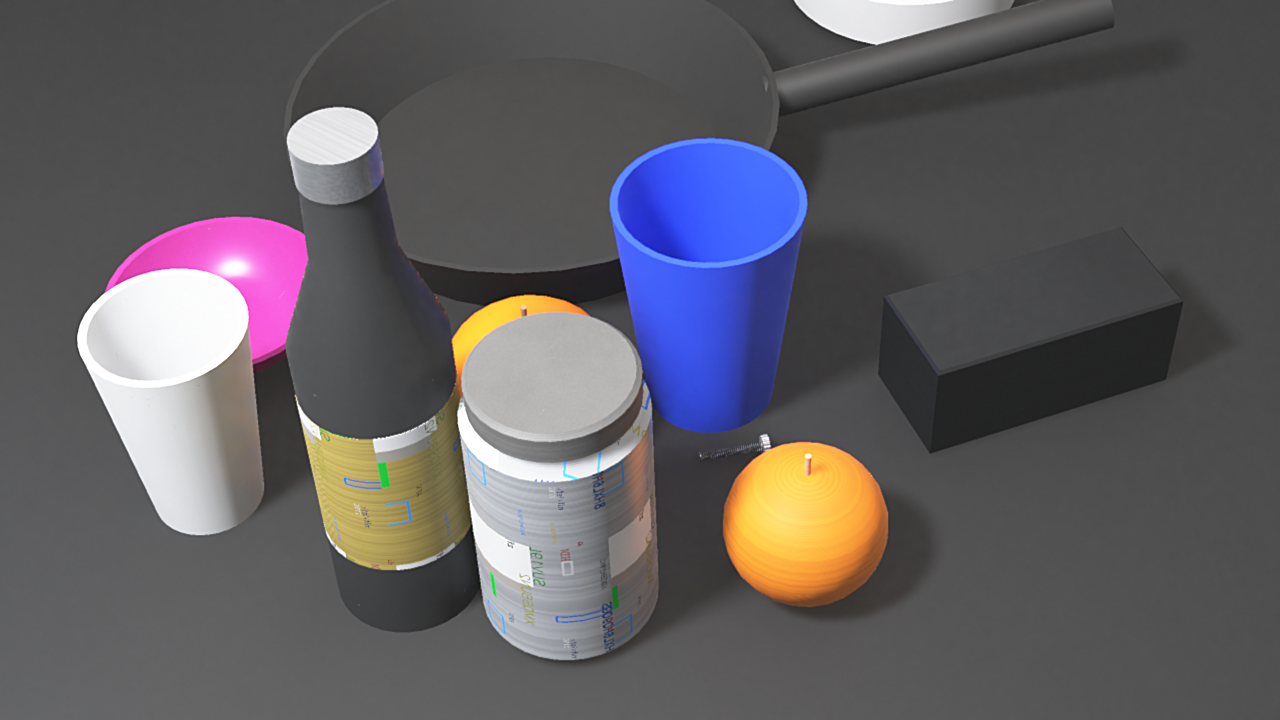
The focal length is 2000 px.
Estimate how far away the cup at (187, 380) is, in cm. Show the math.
Actual size: about 11.1 cm
Endpoints: (138, 277), (252, 512)
Apparent size = sqrt((252 - 138)^2 + (512 - 277)^2) = 261 px
Distance from the camera = focal length * actual size / apparent size = 2000 * 11.1 / 261 = 85.1 cm
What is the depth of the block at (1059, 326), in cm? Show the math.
Actual size: about 13.1 cm
Endpoints: (883, 382), (1175, 291)
Apparent size = sqrt((1175 - 883)^2 + (382 - 291)^2) = 306 px
Distance from the camera = focal length * actual size / apparent size = 2000 * 13.1 / 306 = 85.6 cm
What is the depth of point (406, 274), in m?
0.702
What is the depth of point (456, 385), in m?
0.743
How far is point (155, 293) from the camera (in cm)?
81.5
